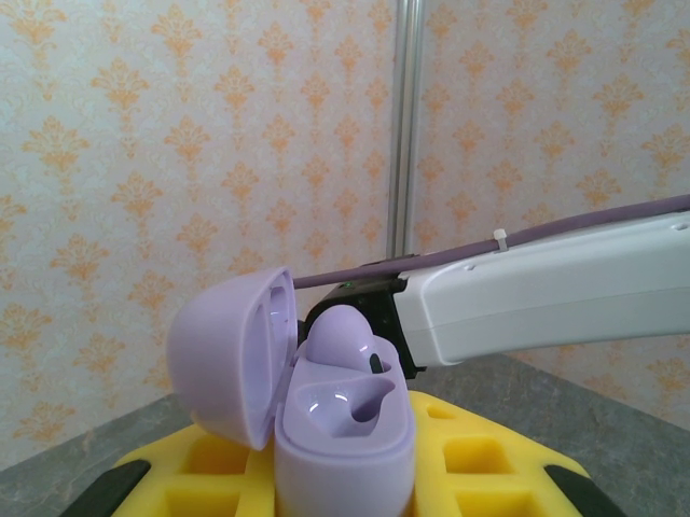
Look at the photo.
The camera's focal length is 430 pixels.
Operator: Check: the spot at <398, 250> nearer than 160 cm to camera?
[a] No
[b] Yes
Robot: b
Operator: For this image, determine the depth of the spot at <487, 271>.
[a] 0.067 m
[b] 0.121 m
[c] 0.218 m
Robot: c
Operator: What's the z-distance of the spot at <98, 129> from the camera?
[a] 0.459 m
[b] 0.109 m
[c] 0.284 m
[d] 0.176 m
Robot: a
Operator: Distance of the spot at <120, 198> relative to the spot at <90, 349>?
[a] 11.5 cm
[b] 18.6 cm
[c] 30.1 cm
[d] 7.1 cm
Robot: b
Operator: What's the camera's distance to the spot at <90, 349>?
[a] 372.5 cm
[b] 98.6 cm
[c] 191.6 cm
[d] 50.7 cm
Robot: d
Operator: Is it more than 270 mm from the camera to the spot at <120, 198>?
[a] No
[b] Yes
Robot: b
